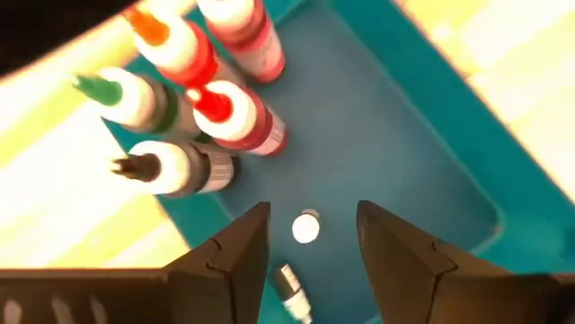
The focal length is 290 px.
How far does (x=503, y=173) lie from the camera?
184mm

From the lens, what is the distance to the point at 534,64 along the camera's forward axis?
20.6 centimetres

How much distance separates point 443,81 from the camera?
179 millimetres

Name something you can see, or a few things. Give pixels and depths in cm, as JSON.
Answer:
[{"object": "blue tray", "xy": [432, 143], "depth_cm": 21.6}]

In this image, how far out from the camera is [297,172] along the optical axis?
9.11 inches

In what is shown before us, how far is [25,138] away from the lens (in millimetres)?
275

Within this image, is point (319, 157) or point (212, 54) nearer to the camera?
point (212, 54)

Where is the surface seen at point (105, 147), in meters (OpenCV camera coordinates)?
(-0.166, -0.016, 0.260)

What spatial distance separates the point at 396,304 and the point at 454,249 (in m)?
0.021

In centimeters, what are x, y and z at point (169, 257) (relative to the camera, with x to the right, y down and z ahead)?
(-10.3, 8.0, 24.9)

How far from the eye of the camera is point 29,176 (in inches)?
10.79

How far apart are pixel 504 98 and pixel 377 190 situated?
11.2 cm

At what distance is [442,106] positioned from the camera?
0.199m

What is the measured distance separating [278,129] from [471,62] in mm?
152

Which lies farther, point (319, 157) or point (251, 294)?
point (319, 157)

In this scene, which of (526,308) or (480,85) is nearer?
(526,308)

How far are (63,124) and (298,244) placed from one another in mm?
243

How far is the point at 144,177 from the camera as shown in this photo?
0.136 metres
